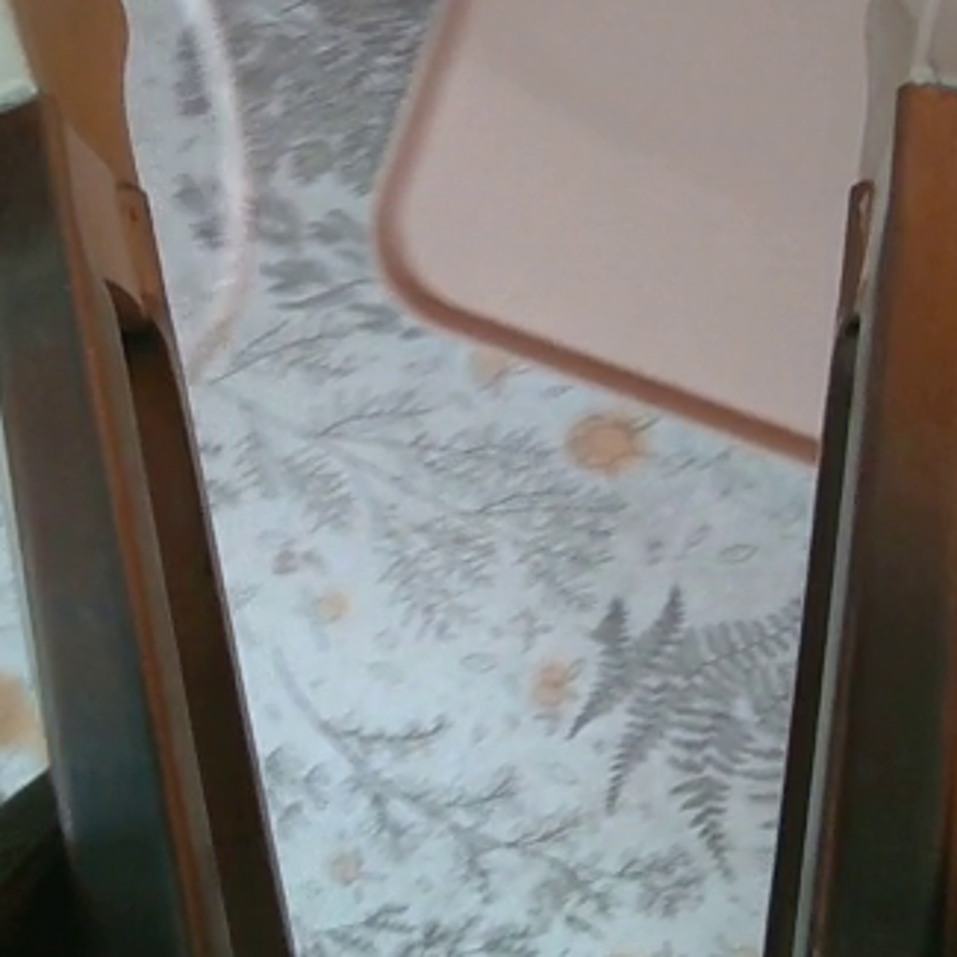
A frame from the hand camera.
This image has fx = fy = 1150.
Prompt: What is the forward (approach-axis) distance from the jaw tips to the pale tray at (731, 101)?
(1) 6 inches
(2) 4 inches
(3) 11 inches
(4) 2 inches
Response: (3) 11 inches

Prompt: Is the arm lined up on the pale tray at (731, 101), give or take 2 inches?
(1) Yes
(2) No
Response: (2) No

